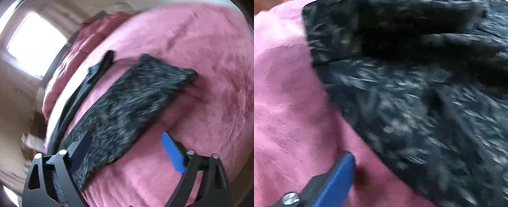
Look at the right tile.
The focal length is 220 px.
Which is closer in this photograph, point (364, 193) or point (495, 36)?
point (364, 193)

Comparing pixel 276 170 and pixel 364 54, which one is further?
pixel 364 54

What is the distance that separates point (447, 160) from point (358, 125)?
5.5cm

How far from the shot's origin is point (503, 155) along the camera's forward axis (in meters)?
0.130

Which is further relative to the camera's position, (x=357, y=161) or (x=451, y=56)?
(x=451, y=56)

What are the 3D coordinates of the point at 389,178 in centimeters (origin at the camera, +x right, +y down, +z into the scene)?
(0.4, 4.1, 11.7)

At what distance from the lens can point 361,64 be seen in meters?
0.142

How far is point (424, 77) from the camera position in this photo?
0.157m

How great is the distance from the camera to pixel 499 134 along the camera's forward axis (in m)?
0.142

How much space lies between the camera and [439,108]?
0.148 m

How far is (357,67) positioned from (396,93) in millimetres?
29

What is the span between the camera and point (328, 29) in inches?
5.02

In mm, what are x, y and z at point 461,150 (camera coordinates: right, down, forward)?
(49, 29, 129)

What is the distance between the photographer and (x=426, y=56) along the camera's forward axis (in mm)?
164

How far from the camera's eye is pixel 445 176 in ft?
0.374

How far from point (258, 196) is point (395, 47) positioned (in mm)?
132

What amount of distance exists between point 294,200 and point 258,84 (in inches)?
3.34

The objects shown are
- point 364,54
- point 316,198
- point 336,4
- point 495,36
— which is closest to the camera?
point 316,198

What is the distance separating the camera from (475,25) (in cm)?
20.0

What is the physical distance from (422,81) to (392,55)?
29 mm

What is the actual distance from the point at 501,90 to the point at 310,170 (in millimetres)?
160

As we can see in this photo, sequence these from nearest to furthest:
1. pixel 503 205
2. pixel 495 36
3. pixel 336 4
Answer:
pixel 503 205, pixel 336 4, pixel 495 36

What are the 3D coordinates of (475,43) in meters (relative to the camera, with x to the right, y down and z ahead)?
(0.076, -0.050, 0.167)
